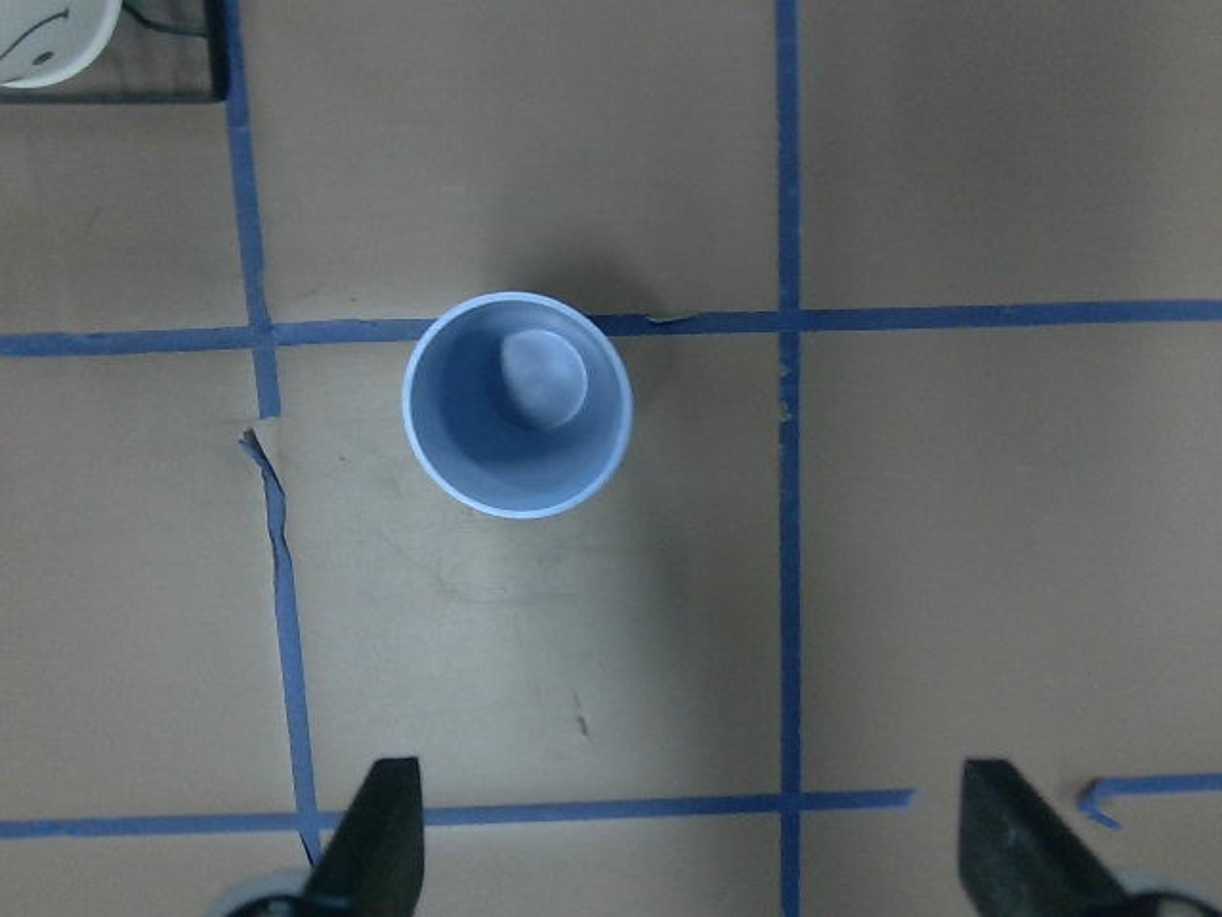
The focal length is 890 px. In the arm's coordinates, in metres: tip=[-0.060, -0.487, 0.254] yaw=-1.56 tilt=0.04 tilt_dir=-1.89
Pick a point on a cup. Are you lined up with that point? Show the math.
Cup: at (516, 386)
Where the gripper would land: (625, 514)
Offset right in the picture: about -0.049 m
Offset up in the picture: about 0.062 m
Picture right, in the arm's axes = (cos(yaw), sin(yaw)) = (cos(-1.56), sin(-1.56)) = (0.011, -1.000)
Picture up, in the arm's axes = (-sin(yaw), cos(yaw)) = (1.000, 0.011)
Move = offset right * picture right + offset up * picture up = -0.049 * (0.011, -1.000) + 0.062 * (1.000, 0.011) = (0.061, 0.050) m
Goal = tip + move = (-0.060, -0.487) + (0.061, 0.050) = (0.001, -0.437) m
Length of the move = sqrt(0.061^2 + 0.050^2) = 0.079 m
Lined up (within 0.02 m)? 0.079 >= 0.02, so no
